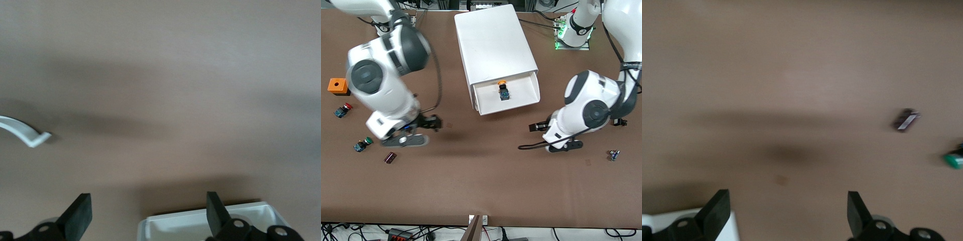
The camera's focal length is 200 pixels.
Q1. how far away is the cylinder @ <906, 119> from the camera in this shot
Answer in cm. Format: JSON
A1. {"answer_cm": 43.3}

Q2. What's the distance from my viewpoint to the green button @ <953, 159>? Answer in cm. Format: JSON
A2. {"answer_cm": 43.6}

Q3. Find the depth of the spot at pixel <731, 145>. Answer in cm. Format: JSON
A3. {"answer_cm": 48.1}

Q4. Depth estimate for the spot at pixel <871, 185>, please. Answer in cm. Format: JSON
A4. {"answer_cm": 47.6}

Q5. Tell me the distance from the viewpoint to the spot at pixel <828, 22>. Answer in cm. Format: JSON
A5. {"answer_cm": 44.1}

Q6. The spot at pixel <828, 22> and the green button @ <953, 159>: distance? Answer in cm. Format: JSON
A6. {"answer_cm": 40.8}

Q7. how far away is the cylinder @ <906, 119> from the spot at pixel <848, 9>
Answer in cm. Format: JSON
A7. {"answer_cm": 27.0}

